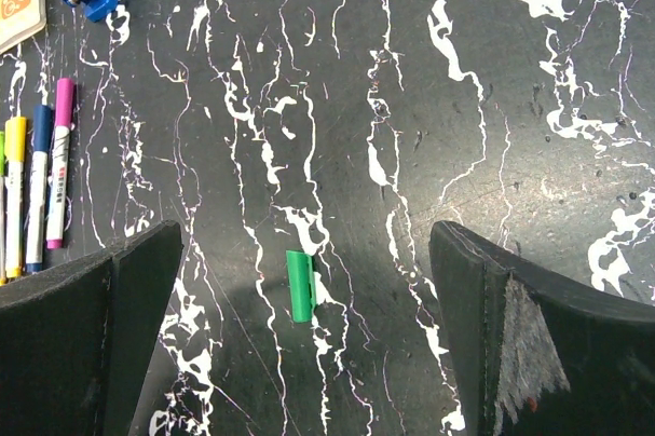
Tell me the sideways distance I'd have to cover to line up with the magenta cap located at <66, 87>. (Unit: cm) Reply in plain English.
Lining my fingers up with the magenta cap located at <66, 87> takes a sideways move of 20.9 cm left.
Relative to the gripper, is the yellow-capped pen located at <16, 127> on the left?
Yes.
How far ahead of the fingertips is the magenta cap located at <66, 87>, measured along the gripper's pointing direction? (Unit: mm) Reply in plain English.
The axial distance from the jaws to the magenta cap located at <66, 87> is 208 mm.
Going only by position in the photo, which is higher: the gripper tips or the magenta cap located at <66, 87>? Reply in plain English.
The magenta cap located at <66, 87> is higher in the photo.
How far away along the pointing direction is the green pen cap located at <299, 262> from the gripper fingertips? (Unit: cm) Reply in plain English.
Looking down the gripper's axis, the fingertips are behind the green pen cap located at <299, 262> by 4.0 cm.
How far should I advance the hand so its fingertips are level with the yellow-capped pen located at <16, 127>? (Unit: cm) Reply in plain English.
Counting only the direction the gripper points, the yellow-capped pen located at <16, 127> is ahead of the jaw tips by 19.7 cm.
